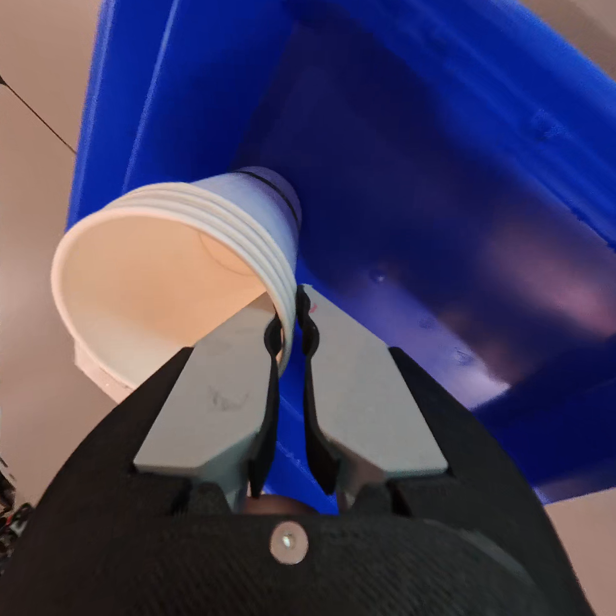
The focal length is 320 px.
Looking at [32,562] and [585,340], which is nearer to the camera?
[32,562]

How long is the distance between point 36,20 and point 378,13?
30.3 cm

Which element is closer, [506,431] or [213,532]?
[213,532]

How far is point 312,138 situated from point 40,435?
83.2cm

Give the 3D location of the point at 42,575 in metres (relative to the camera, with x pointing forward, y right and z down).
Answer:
(0.046, -0.041, 0.041)

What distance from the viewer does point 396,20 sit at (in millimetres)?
128

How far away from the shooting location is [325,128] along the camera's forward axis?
198 millimetres

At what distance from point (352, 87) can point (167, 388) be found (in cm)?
18.7

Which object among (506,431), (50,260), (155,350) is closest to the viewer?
(155,350)

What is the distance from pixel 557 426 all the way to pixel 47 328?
0.60 metres

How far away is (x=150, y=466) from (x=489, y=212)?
19.3cm

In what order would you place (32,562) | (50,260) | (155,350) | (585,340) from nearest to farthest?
1. (32,562)
2. (155,350)
3. (585,340)
4. (50,260)

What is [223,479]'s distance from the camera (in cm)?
6.5

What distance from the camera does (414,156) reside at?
0.18 metres

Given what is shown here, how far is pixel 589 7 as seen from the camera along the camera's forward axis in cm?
14.2

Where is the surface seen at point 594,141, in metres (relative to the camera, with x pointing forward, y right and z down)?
(0.093, 0.076, -0.044)

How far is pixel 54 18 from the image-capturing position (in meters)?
0.25

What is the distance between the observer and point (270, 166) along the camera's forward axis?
221 millimetres

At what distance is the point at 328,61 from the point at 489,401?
0.23 m

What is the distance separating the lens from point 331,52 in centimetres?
18.3

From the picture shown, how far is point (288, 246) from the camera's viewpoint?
0.14m

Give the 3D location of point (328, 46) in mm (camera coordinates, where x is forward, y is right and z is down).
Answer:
(183, 10, -143)

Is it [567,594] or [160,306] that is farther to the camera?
[160,306]
